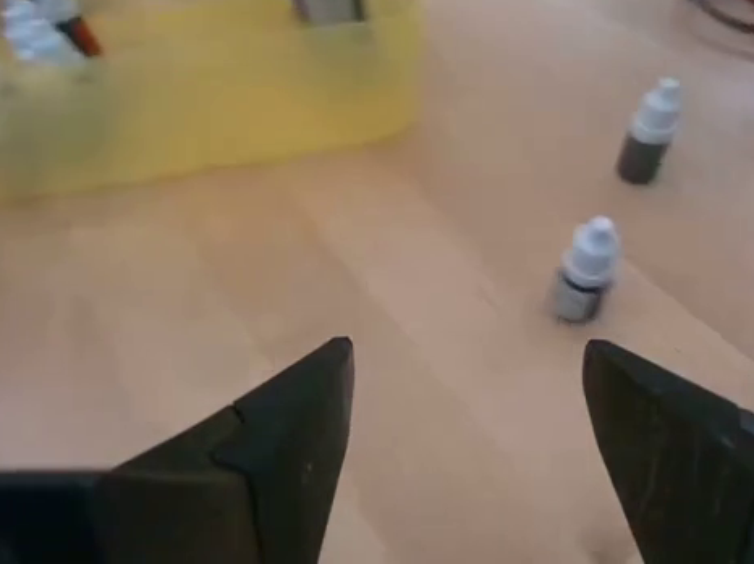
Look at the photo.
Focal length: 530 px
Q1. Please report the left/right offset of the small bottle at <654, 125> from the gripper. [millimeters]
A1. Something like 82 millimeters right.

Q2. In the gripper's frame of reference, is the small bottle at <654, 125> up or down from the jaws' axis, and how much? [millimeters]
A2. Move 36 millimeters up.

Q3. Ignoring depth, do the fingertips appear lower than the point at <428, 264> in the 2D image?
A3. Yes.

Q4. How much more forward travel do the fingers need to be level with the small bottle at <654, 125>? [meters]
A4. 0.127 meters.

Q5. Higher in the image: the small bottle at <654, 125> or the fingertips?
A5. In the image, the small bottle at <654, 125> appears higher than the fingertips.

